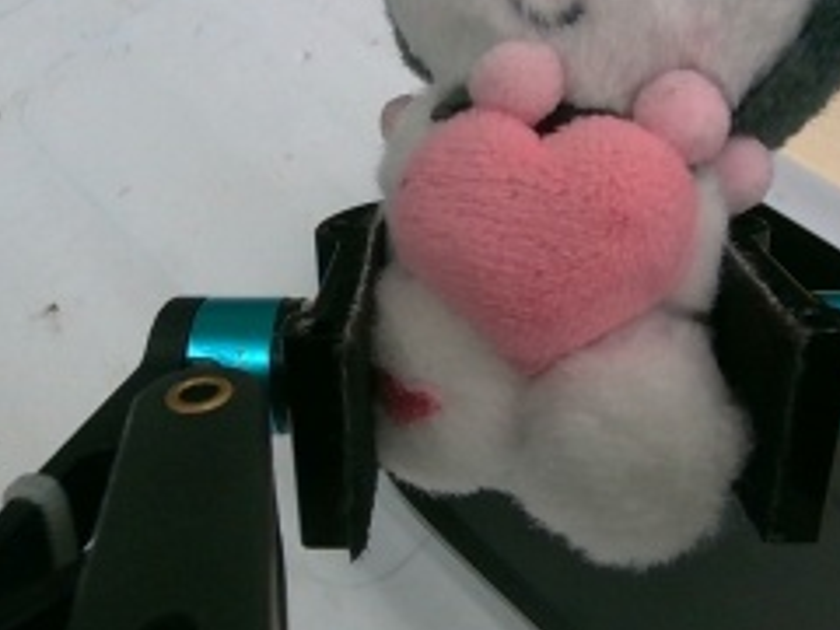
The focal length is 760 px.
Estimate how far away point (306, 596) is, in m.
0.235
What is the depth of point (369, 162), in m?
0.321
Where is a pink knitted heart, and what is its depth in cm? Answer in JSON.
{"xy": [540, 229], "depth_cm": 7.2}
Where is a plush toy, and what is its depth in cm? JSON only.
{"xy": [586, 131], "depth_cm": 7.4}
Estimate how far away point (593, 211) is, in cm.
7.2
